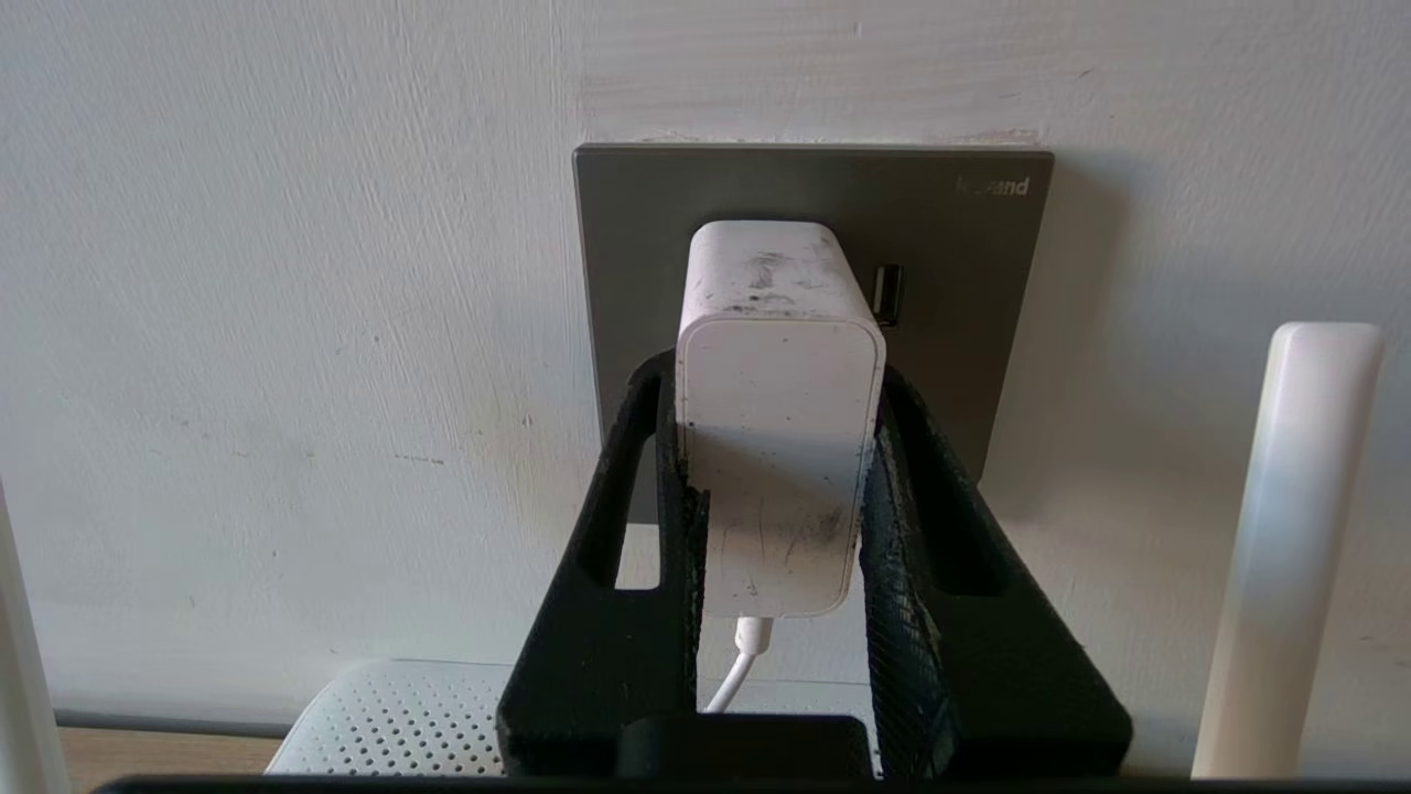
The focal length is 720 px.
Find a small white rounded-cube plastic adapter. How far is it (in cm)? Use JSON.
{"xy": [777, 408], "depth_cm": 10.4}
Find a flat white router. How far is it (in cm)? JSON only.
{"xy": [385, 717], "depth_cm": 20.2}
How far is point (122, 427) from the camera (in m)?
0.181
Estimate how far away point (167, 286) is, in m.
0.162
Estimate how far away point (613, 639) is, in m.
0.073
